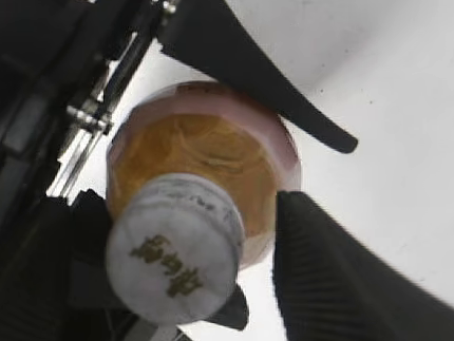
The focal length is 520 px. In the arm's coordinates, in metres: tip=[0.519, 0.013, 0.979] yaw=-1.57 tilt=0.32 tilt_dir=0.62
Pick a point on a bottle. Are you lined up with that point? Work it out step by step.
Bottle: at (202, 159)
Spot straight below the gripper: (172, 233)
Gap right in the picture ≈ 0.004 m
Gap up in the picture ≈ 0.012 m
Picture right, in the arm's axes = (cos(yaw), sin(yaw)) = (cos(-1.57), sin(-1.57)) = (0.001, -1.000)
Picture up, in the arm's axes = (-sin(yaw), cos(yaw)) = (1.000, 0.001)
Move = gap right × picture right + gap up × picture up = 0.004 × (0.001, -1.000) + 0.012 × (1.000, 0.001) = (0.012, -0.004) m
New position = tip + move = (0.519, 0.013) + (0.012, -0.004) = (0.531, 0.009) m
Distance to move = √(0.012² + (-0.004)²) = 0.013 m
Lined up (within 0.02 m)? 0.013 < 0.02, so yes
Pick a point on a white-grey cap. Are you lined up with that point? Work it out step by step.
White-grey cap: at (176, 239)
Spot straight below the gripper: (172, 233)
Gap right in the picture ≈ 0.003 m
Gap up in the picture ≈ 0.005 m
Picture right, in the arm's axes = (cos(yaw), sin(yaw)) = (cos(-1.57), sin(-1.57)) = (0.001, -1.000)
Picture up, in the arm's axes = (-sin(yaw), cos(yaw)) = (1.000, 0.001)
Move = gap right × picture right + gap up × picture up = 0.003 × (0.001, -1.000) + 0.005 × (1.000, 0.001) = (0.005, -0.003) m
New position = tip + move = (0.519, 0.013) + (0.005, -0.003) = (0.524, 0.010) m
Distance to move = √(0.005² + (-0.003)²) = 0.006 m
Lined up (within 0.02 m)? 0.006 < 0.02, so yes
